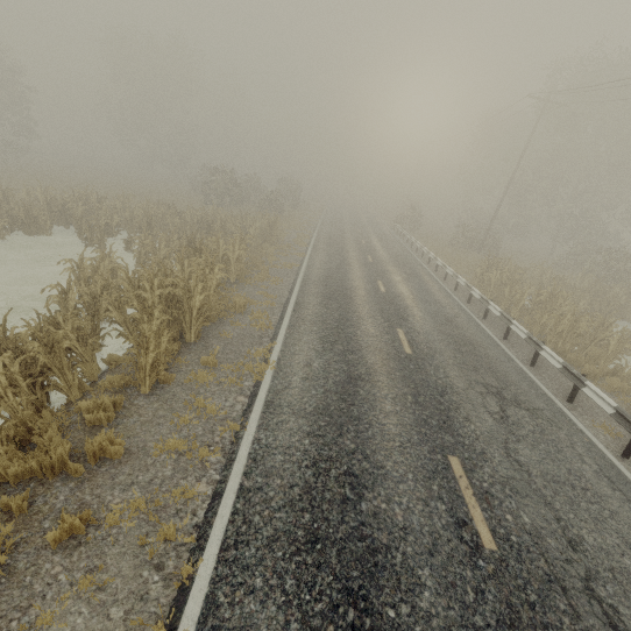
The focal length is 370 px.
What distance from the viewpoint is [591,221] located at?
1213 inches

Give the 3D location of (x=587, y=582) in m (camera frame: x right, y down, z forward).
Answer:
(3.49, 3.44, 4.92)

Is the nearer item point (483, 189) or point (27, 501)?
point (27, 501)

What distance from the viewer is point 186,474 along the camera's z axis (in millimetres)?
5683

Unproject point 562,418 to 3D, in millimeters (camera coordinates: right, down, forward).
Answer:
(5753, 2403, 8900)

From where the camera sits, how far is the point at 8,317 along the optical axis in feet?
35.2

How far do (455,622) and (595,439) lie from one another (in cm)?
623

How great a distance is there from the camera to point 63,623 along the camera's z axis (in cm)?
370

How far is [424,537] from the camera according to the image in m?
5.10

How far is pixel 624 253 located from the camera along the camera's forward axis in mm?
24534

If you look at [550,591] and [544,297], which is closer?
[550,591]

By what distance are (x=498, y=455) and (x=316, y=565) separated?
4.23 m

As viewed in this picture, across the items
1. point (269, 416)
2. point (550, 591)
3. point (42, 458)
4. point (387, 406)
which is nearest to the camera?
point (550, 591)

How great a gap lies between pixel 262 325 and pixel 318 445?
17.3 feet

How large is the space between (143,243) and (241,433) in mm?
12231

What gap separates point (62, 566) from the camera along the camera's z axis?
418cm

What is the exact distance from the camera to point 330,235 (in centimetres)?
2823

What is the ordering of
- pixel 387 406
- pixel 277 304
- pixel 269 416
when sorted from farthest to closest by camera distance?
1. pixel 277 304
2. pixel 387 406
3. pixel 269 416

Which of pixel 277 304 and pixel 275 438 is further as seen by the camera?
pixel 277 304

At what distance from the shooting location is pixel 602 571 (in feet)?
16.8

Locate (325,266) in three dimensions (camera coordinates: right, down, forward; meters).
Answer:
(0.46, -2.51, 18.92)
